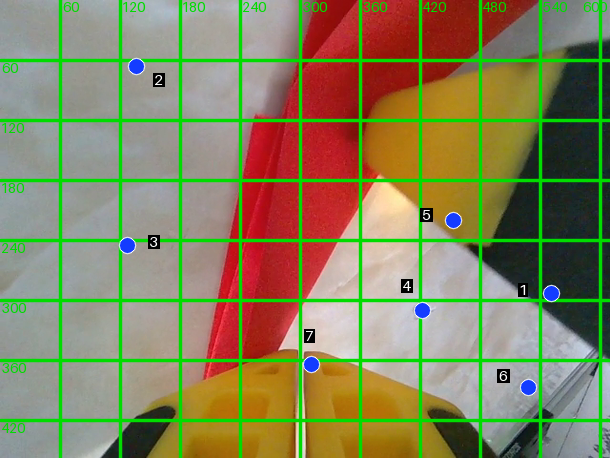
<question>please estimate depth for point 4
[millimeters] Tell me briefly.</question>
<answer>Point 4 sits about 153 mm away.</answer>
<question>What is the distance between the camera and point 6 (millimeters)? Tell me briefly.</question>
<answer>Maybe 325 mm.</answer>
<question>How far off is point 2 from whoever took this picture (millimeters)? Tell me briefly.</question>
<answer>The camera is 62 mm from point 2.</answer>
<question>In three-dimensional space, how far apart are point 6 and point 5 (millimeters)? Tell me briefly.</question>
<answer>Roughly 340 mm.</answer>
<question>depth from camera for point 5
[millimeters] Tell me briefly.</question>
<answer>Approximately 67 mm.</answer>
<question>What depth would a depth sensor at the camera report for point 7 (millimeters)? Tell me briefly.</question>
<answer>81 mm.</answer>
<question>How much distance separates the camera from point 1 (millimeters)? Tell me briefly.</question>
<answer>62 mm, roughly.</answer>
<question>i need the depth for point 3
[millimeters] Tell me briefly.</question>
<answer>It's about 71 mm away.</answer>
